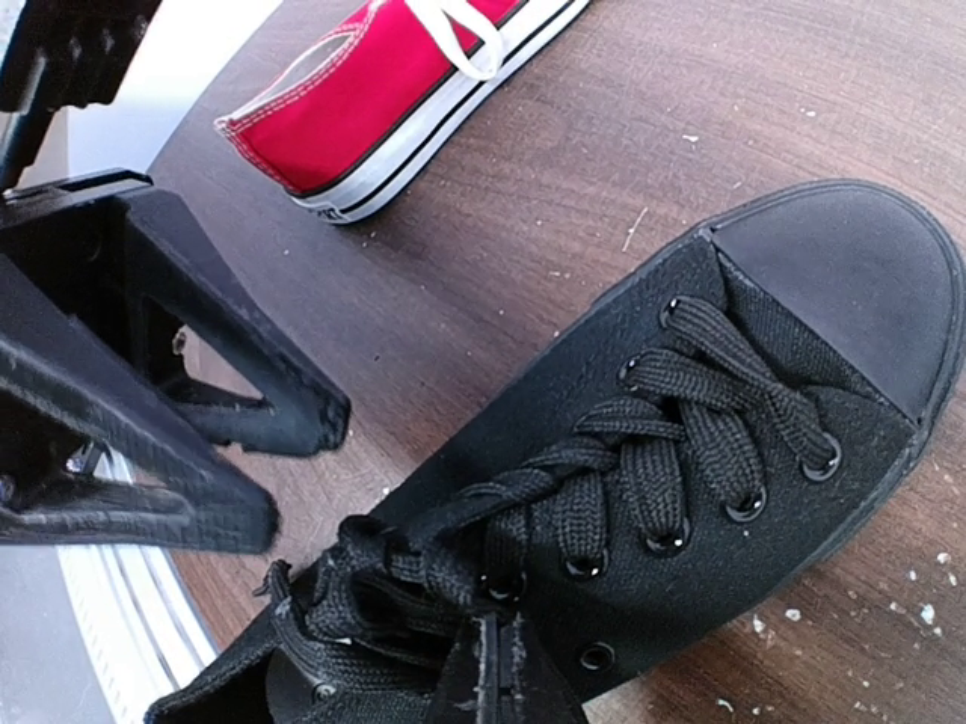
teleop check: sideways distance from claw to the black canvas shoe @ (x=713, y=430)? (Unit: m) No need to be exact. Answer: 0.04 right
How far is the red shoe @ (x=370, y=101) from the end of the gripper fingers? (Unit: m) No need to be exact. Digits only. Answer: 0.19
what depth is the black canvas shoe @ (x=713, y=430) at
(Unit: m) No need to be exact. Digits only. Answer: 0.09
In the eye-in-hand camera, how far vertically is the black canvas shoe @ (x=713, y=430) from the gripper's approach line? (Unit: m) No need to be exact. Answer: 0.04 up
